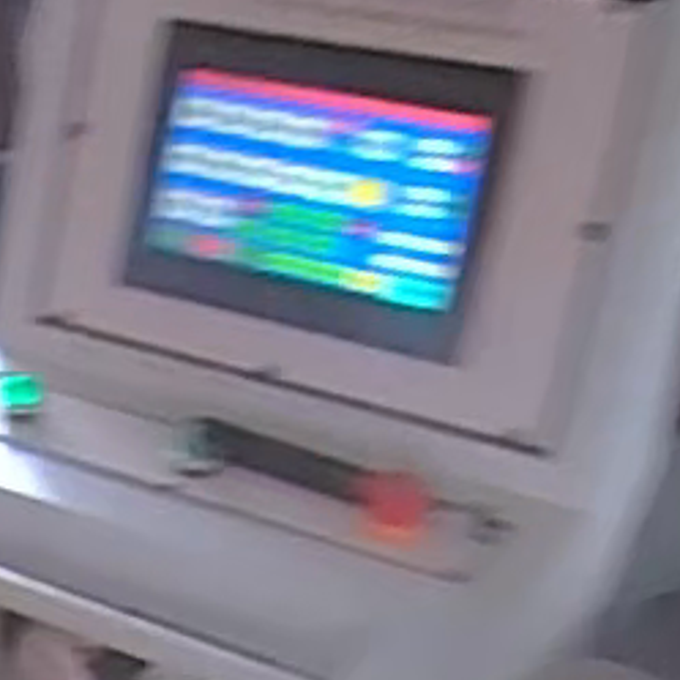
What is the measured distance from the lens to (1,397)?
1.05 m

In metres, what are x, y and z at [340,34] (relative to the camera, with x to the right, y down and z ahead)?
(-0.001, -0.207, 1.074)

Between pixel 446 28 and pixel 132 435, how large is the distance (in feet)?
1.10

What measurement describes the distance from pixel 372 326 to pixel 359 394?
0.155ft

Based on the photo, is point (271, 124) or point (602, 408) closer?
point (602, 408)

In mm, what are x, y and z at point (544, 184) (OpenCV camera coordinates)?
(130, -98, 1008)

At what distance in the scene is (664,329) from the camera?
3.185 feet

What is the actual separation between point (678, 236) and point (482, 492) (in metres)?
0.20

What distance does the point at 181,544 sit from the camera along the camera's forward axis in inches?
37.96

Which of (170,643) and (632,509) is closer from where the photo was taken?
(170,643)

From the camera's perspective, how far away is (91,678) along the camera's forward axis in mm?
2575

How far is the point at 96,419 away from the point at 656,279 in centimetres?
38.6

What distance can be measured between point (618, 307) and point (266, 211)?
0.26 metres

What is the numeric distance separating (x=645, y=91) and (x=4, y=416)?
0.47m

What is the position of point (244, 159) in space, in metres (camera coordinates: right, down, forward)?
(-0.068, -0.125, 1.087)

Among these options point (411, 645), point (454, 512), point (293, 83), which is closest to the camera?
point (411, 645)

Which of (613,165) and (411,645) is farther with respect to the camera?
(613,165)

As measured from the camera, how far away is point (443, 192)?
103.5 cm

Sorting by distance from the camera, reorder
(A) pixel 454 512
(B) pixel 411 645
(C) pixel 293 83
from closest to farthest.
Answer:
(B) pixel 411 645 < (A) pixel 454 512 < (C) pixel 293 83

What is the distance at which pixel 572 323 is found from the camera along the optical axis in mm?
991

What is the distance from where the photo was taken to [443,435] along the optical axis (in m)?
1.02

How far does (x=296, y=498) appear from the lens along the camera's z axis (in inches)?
37.72

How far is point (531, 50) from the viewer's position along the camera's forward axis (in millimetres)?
994
